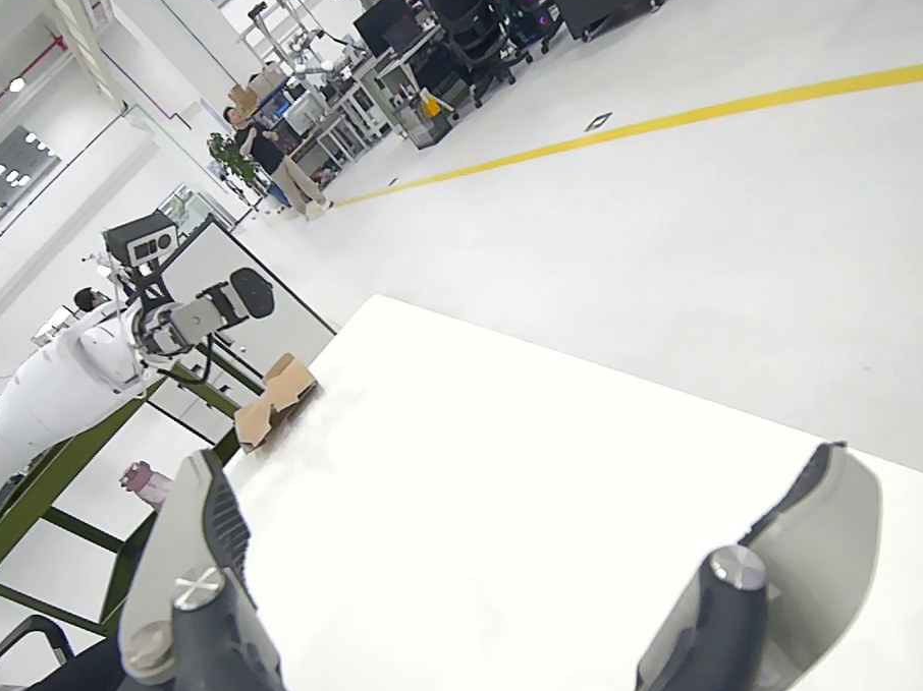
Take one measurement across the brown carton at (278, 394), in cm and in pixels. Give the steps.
Physical size ≈ 15.3 cm
Edge pixels: (239, 441), (304, 364)
Size in pixels = √((304 - 239)² + (441 - 364)²) = 101 px
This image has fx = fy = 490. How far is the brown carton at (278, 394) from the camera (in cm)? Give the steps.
Depth = focal length × physical size / size in pixels = 490 × 15.3 / 101 = 74.2 cm
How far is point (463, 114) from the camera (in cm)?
374.7
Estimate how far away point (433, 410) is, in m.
0.52
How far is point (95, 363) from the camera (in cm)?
55.4
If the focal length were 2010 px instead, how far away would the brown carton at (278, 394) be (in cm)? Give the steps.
Depth = focal length × physical size / size in pixels = 2010 × 15.3 / 101 = 304.5 cm
